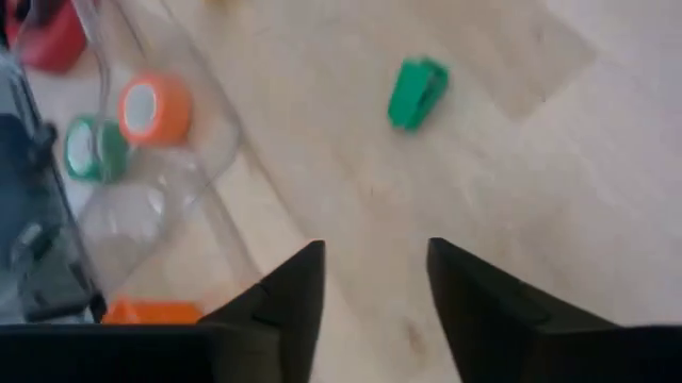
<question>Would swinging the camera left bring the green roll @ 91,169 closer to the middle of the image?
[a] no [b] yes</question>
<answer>[b]</answer>
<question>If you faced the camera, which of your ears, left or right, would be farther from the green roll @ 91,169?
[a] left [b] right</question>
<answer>[a]</answer>
